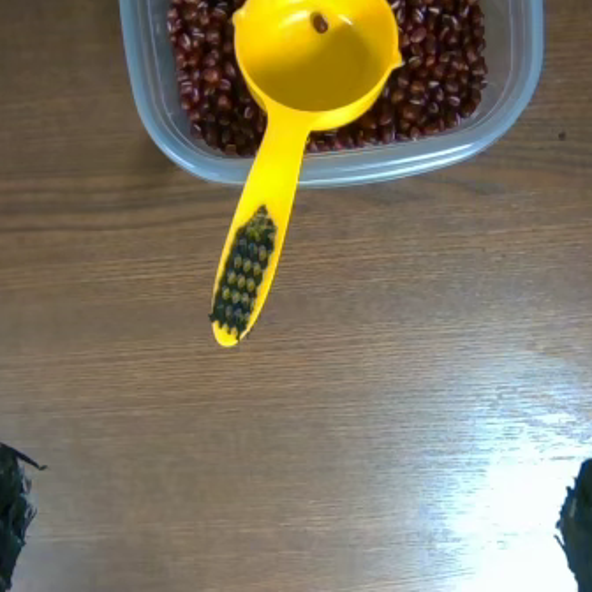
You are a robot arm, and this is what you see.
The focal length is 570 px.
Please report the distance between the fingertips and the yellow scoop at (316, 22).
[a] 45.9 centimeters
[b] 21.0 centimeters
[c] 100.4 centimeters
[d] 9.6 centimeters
b
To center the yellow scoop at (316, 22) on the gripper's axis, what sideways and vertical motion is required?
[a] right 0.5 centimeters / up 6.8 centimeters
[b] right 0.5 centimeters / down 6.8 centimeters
a
